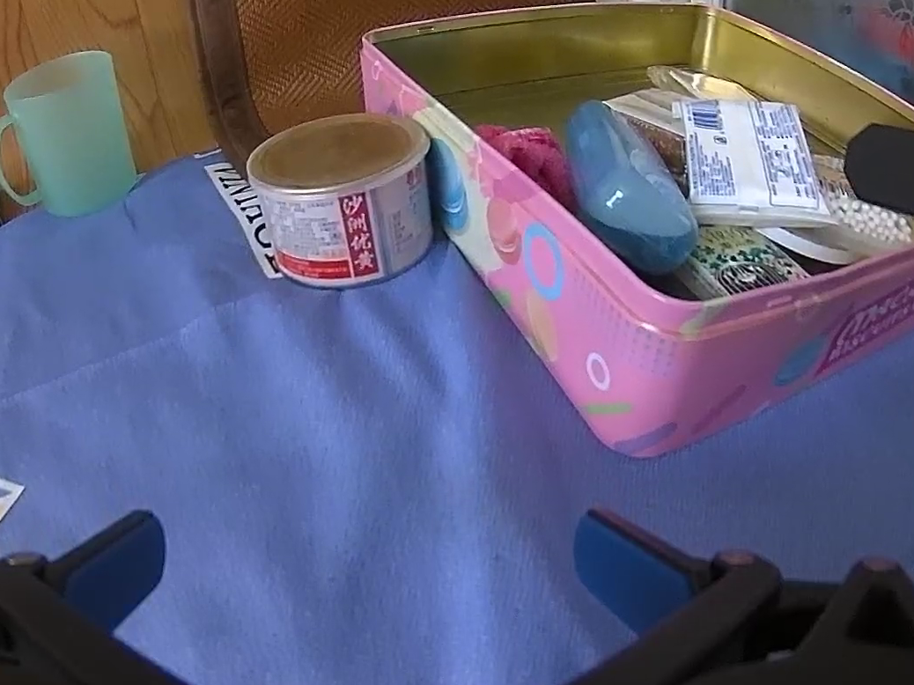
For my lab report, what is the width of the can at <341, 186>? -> Approx. 7.3 cm.
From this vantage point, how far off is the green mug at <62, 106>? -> Approx. 36.2 cm.
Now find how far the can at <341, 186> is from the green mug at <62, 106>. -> Approx. 22.9 cm.
